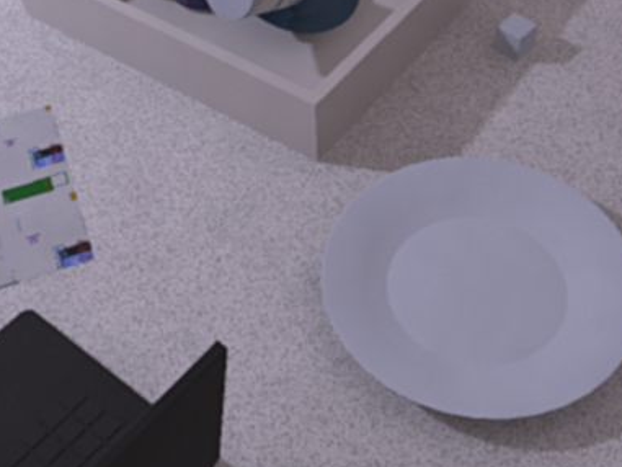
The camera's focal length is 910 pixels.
Tell me the distance between the plate located at [480, 288] and the block located at [515, 36]. In mm, please. Roughly is fine. Just the number.
300
Tell me the distance between the surface at [392, 386] and the surface at [82, 115]. In mm, please. Roughly is fine. Just the number.
436
Tell me the distance between the surface at [17, 425] and the surface at [410, 69]. In mm, please. Roughly is fine. Just the number.
514
Tell me the distance between the surface at [546, 227] and the surface at [165, 57]. In mm, please. Roughly is fine. Just the number.
404
